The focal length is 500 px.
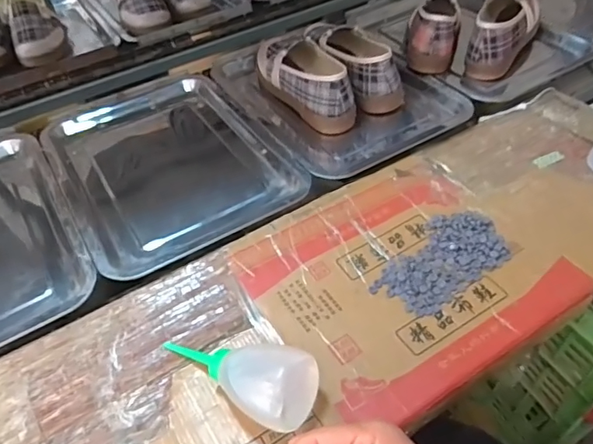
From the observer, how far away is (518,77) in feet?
2.971

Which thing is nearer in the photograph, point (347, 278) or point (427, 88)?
point (347, 278)

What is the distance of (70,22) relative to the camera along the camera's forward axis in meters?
1.114

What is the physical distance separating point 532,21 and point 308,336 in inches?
27.06

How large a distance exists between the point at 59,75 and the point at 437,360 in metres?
0.774

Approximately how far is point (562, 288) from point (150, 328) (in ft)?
1.387

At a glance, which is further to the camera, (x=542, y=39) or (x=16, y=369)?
(x=542, y=39)

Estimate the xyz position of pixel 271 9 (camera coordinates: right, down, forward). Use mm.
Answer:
(-51, -438, 1023)

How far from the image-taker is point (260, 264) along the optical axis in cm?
53.5

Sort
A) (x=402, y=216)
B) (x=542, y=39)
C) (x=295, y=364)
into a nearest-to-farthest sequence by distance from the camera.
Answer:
(x=295, y=364) < (x=402, y=216) < (x=542, y=39)

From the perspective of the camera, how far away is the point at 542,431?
77.9cm

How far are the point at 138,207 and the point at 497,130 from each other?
1.646 feet

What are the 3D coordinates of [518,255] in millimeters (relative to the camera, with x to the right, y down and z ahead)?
(240, 37, 537)

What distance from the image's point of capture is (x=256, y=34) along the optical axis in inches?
39.09

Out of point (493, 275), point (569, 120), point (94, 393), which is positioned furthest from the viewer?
point (569, 120)

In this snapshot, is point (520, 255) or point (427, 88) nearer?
point (520, 255)

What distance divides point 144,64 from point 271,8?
0.293 metres

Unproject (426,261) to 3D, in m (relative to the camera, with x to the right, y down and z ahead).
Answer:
(0.139, 0.042, 0.532)

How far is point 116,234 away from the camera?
1.923ft

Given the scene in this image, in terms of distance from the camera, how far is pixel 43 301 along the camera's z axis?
530 millimetres

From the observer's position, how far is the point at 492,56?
75.2 cm

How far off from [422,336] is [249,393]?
18.0 cm

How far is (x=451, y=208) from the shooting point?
59.1 cm
